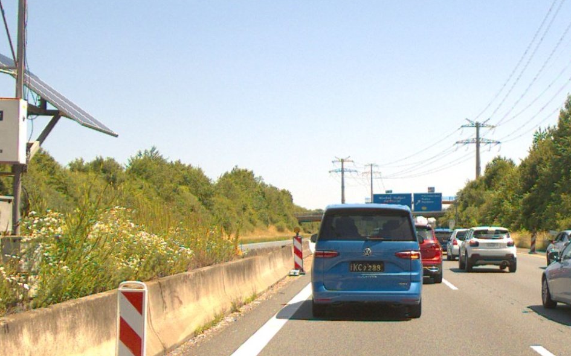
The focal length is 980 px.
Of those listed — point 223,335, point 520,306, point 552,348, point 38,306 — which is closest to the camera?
point 38,306

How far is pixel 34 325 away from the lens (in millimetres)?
7688

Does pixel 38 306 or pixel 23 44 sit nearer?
pixel 38 306

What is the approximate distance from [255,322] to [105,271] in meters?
5.34

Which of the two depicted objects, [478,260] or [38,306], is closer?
[38,306]

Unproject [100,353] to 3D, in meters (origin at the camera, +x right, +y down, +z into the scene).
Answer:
(-1.65, 1.51, 8.90)

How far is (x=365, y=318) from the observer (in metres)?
16.3

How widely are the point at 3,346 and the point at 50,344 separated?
97 cm

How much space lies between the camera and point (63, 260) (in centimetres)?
998

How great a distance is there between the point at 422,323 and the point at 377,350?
3.68m

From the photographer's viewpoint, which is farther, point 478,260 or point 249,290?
point 478,260

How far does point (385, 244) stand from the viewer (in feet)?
52.1

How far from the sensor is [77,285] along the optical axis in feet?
32.2

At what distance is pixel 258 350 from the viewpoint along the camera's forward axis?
12.0 m

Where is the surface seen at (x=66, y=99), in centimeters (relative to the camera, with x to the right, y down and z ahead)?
(-246, -84, 1150)

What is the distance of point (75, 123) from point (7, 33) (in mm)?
1064

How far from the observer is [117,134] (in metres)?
11.7

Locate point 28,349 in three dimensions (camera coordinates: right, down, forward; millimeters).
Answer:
(-1899, 1225, 7480)

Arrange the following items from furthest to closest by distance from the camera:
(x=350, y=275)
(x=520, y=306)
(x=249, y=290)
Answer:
(x=249, y=290) > (x=520, y=306) > (x=350, y=275)

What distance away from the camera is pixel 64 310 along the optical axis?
8401 millimetres

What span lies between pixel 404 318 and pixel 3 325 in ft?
33.1

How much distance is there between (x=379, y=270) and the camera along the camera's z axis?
15.9 metres

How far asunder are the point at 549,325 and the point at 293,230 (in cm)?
1771
